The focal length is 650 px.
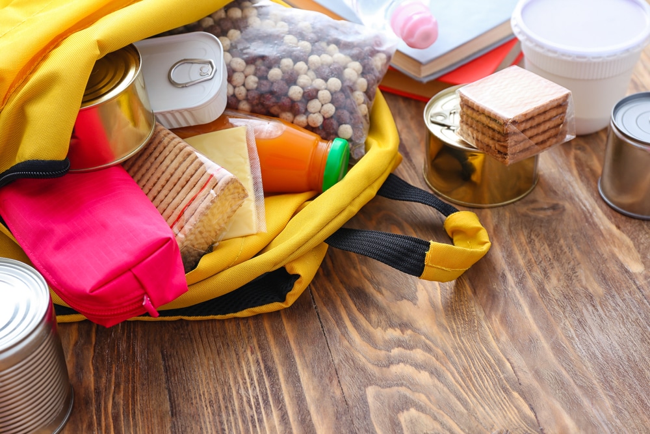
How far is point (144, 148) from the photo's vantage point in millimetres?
703

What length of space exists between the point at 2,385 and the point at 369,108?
1.71 ft

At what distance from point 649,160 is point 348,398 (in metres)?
0.42

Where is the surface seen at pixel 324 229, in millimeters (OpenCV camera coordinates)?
(-1, 13, 704)

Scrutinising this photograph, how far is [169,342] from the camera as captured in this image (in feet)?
2.25

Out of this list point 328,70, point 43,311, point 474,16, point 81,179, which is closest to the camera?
point 43,311

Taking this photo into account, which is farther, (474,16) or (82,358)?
(474,16)

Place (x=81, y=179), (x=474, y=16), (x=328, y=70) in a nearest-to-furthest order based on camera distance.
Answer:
(x=81, y=179)
(x=328, y=70)
(x=474, y=16)

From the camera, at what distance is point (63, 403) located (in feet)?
2.02

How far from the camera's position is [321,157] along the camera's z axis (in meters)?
0.76

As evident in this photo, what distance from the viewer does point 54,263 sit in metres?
0.58

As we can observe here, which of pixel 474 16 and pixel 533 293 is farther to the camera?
pixel 474 16

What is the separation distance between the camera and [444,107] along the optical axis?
81 centimetres

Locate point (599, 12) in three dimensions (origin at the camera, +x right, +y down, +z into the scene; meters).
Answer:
(0.36, -0.27, 0.84)

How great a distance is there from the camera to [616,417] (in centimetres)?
59

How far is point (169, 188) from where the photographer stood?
0.67 m

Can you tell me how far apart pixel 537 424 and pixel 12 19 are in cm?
67

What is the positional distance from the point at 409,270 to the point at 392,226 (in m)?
0.11

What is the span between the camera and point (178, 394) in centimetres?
64

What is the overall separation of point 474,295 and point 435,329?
2.6 inches

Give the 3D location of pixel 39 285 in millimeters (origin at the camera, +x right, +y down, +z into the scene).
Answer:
(-248, 59, 561)

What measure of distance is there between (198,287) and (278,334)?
3.9 inches
